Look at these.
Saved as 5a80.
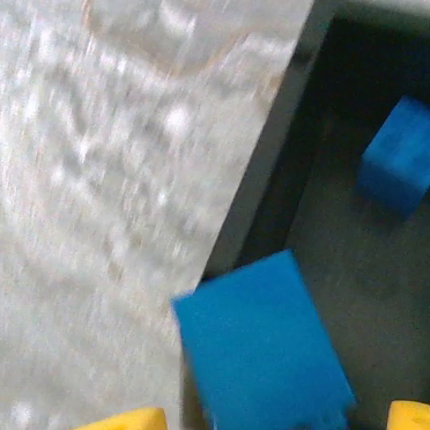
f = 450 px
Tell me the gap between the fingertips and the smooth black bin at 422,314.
14 cm.
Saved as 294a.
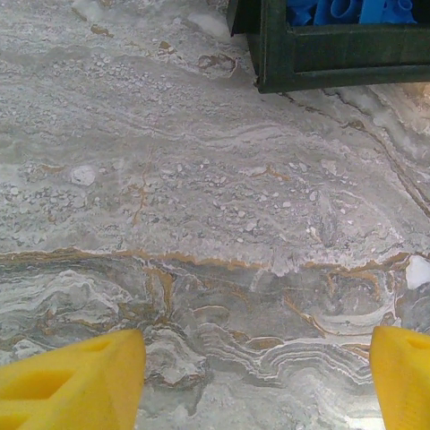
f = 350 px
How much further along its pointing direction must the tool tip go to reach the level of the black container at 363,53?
12 cm.
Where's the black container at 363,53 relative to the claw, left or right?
Right.
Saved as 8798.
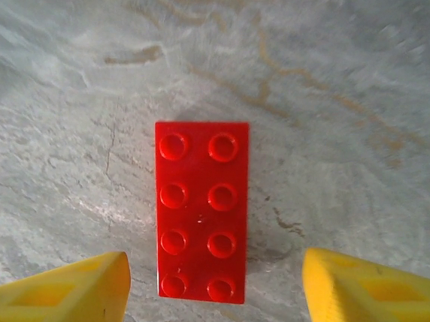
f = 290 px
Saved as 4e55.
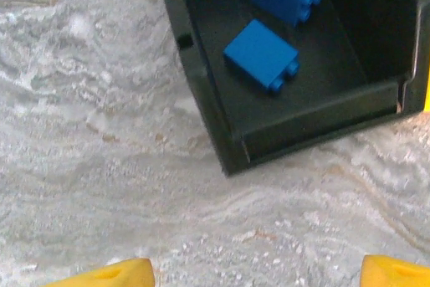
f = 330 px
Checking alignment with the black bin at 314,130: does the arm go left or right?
Right.
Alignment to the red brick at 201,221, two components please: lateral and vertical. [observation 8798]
Left by 0 cm, then up by 1 cm.
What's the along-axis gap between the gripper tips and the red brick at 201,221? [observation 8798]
1 cm.
